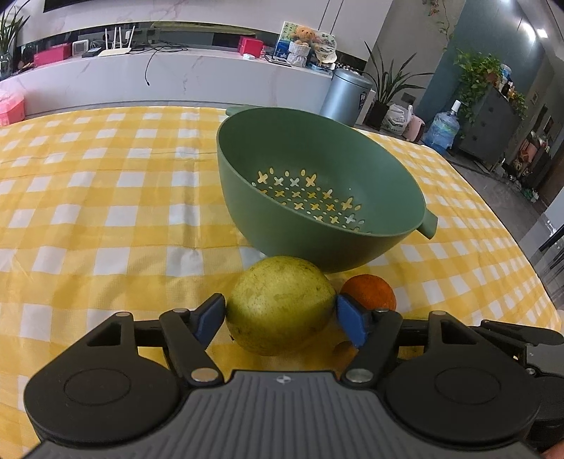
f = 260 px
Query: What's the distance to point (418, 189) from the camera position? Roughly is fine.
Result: approximately 9 inches
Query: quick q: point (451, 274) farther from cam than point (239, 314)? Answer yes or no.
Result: yes
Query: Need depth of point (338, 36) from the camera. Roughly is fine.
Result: approximately 59 inches
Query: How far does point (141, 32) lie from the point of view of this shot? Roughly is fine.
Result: approximately 43 inches
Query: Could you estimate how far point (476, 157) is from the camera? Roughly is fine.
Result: approximately 99 inches
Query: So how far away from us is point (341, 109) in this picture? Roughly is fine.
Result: approximately 59 inches
